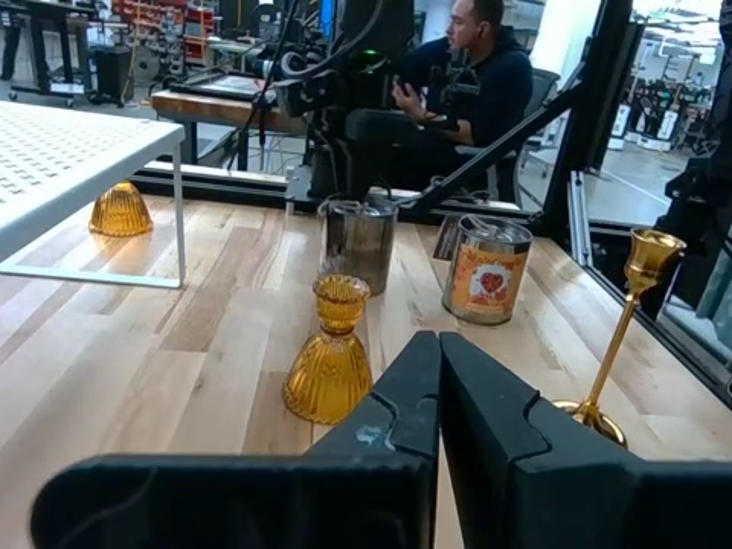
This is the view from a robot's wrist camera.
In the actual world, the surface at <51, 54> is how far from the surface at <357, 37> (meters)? Measured point to point, the surface at <51, 54> and the surface at <357, 37> are 4.194 metres apart.
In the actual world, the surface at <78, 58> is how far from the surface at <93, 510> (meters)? Measured point to point, the surface at <78, 58> and the surface at <93, 510> are 4.350 metres apart.
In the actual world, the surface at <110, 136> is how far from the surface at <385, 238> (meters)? Measured point to point, the surface at <110, 136> and the surface at <385, 238> are 0.258 metres apart.
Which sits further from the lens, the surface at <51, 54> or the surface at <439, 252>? Out of the surface at <439, 252> and the surface at <51, 54>, the one further from the camera is the surface at <51, 54>.
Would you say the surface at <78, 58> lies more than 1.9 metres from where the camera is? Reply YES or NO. YES
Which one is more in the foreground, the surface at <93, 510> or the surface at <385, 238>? Comparing how far the surface at <93, 510> and the surface at <385, 238> are from the camera, the nearer is the surface at <93, 510>.
